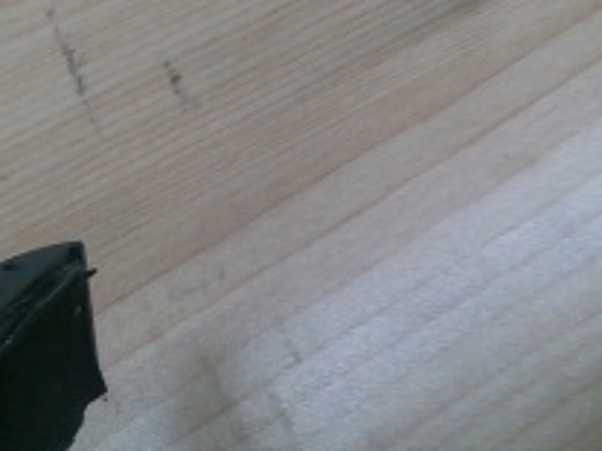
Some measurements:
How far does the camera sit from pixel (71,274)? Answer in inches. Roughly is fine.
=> 3
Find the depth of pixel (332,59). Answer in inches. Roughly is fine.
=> 6
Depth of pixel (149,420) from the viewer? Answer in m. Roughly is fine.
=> 0.12
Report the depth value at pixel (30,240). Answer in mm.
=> 142
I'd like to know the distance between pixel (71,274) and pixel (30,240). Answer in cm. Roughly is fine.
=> 7
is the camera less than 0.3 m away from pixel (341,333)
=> Yes.
